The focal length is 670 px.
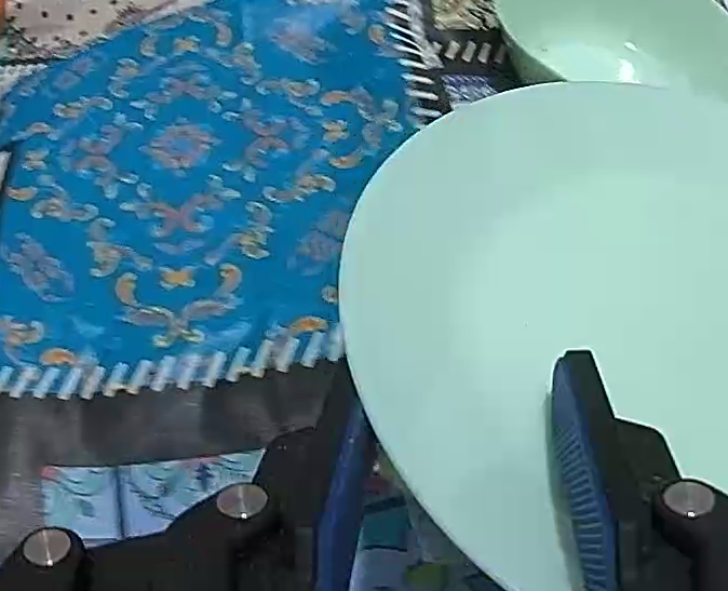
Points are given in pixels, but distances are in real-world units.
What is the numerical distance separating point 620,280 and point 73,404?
206 millimetres

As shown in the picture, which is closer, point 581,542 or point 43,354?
point 581,542

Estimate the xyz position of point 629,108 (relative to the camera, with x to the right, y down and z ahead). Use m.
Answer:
(0.071, -0.050, 0.164)

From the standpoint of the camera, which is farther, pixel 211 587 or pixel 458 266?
pixel 458 266

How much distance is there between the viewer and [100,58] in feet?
1.137

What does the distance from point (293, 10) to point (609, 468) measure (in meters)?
0.338

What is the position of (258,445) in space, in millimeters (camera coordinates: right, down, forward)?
(-40, 56, 240)

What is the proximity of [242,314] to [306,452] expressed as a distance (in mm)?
174

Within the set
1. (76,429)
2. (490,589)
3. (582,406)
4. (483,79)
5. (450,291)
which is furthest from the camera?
(483,79)

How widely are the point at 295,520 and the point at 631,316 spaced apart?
8.8cm

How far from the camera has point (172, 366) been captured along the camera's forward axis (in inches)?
9.98

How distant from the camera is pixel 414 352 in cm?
11.8

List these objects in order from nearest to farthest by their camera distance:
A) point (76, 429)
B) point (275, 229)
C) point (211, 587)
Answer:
point (211, 587), point (76, 429), point (275, 229)

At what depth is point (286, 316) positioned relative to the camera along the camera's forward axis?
0.866 ft

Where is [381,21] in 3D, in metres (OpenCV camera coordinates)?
(0.007, -0.149, 0.342)

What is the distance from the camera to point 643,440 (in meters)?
0.089

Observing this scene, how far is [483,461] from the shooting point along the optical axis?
0.352 ft

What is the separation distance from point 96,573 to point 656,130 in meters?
0.163

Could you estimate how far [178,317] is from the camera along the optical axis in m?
0.265

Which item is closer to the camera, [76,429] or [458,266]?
[458,266]

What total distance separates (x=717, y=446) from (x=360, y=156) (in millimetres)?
224

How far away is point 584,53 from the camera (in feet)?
1.140

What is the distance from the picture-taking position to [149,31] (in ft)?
1.173
